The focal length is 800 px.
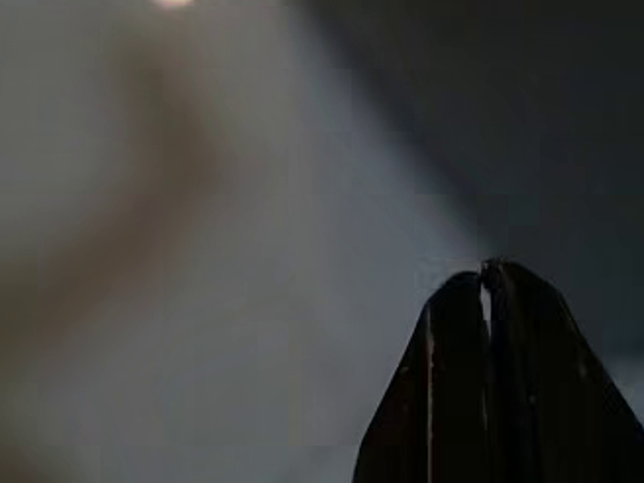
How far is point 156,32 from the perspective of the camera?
0.810 metres

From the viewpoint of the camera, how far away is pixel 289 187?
0.791 m

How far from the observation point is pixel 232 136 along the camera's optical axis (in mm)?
798

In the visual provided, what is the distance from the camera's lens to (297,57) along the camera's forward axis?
2.688 feet

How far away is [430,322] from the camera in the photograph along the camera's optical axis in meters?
0.095

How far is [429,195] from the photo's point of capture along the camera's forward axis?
2.632 feet

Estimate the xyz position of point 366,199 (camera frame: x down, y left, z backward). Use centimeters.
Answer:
(-4.3, -4.6, -79.8)

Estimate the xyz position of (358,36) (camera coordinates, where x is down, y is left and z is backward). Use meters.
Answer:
(-0.200, -0.036, -0.762)

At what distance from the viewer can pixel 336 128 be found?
810 mm

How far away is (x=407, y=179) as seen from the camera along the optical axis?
805 millimetres

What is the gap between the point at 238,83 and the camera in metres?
0.804
